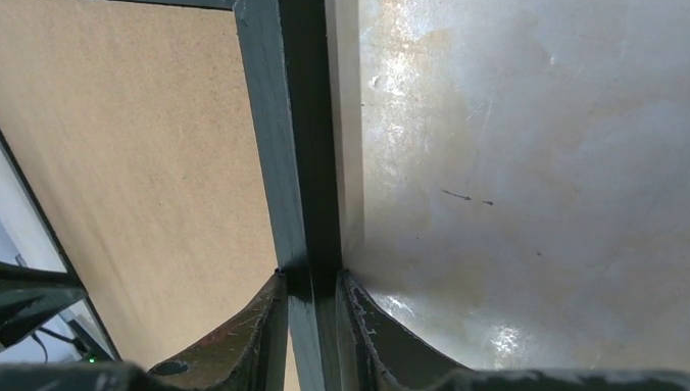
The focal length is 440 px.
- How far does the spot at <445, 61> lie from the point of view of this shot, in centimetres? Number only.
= 9.1
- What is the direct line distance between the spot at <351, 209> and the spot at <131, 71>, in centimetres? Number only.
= 10.0
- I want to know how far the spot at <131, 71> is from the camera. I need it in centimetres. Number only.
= 16.1
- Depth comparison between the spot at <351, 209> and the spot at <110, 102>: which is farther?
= spot at <110, 102>
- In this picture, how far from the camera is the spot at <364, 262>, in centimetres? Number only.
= 13.7
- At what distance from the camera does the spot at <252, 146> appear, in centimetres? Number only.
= 13.4
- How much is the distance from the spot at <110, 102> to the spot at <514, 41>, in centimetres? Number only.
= 16.6
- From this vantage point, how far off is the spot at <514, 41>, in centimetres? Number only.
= 8.2
